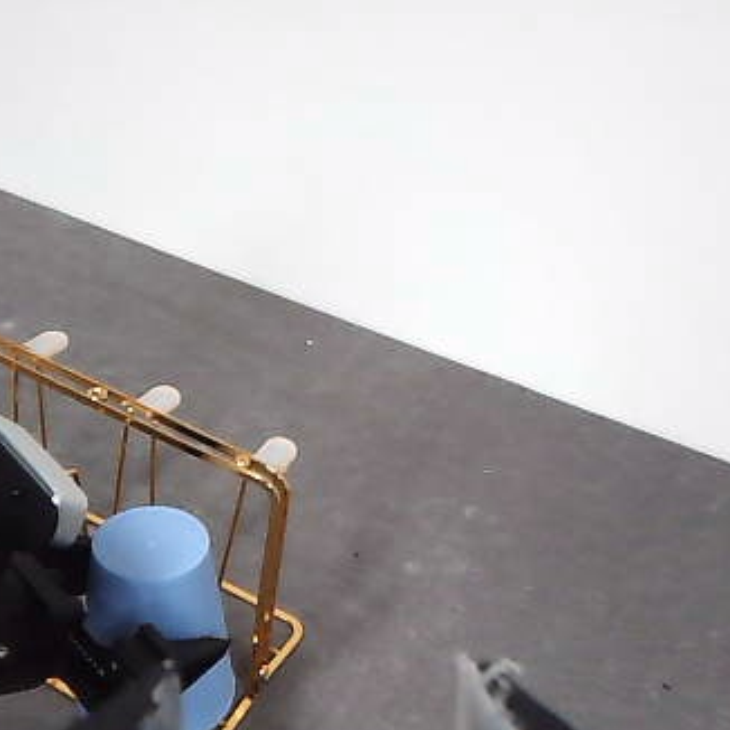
Distance the end effector must still advance to come level with the white-tipped pegs at (157, 397) in cm? -> About 41.8 cm.
What lateral correction lines the TCP up with the white-tipped pegs at (157, 397) in cm? -> 9.9 cm left.
